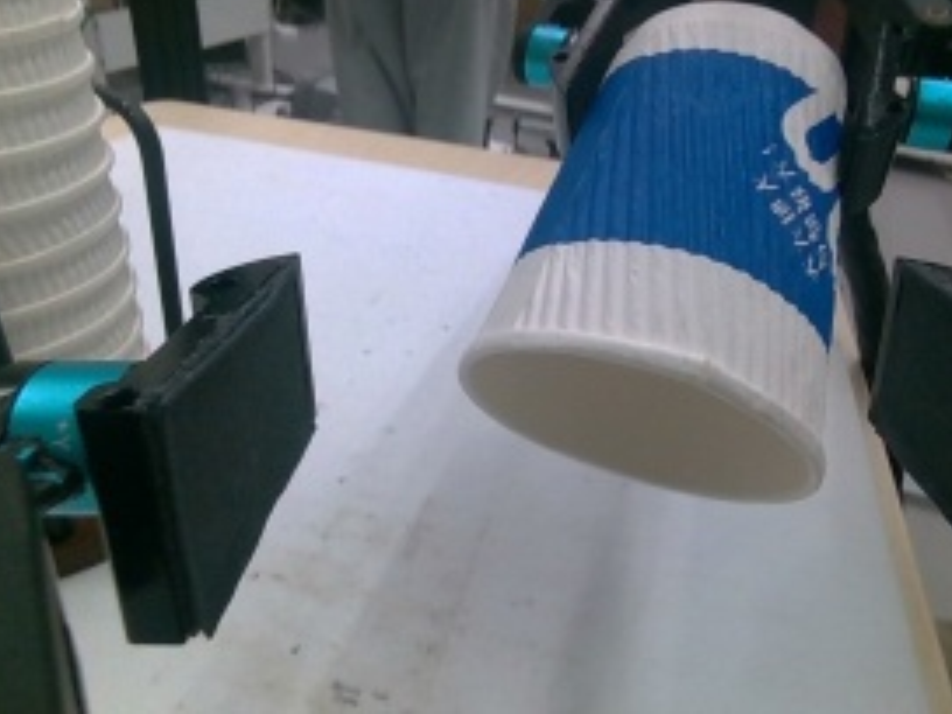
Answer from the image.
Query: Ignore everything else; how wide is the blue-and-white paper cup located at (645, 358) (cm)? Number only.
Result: 5.6
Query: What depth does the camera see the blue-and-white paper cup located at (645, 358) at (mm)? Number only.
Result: 114
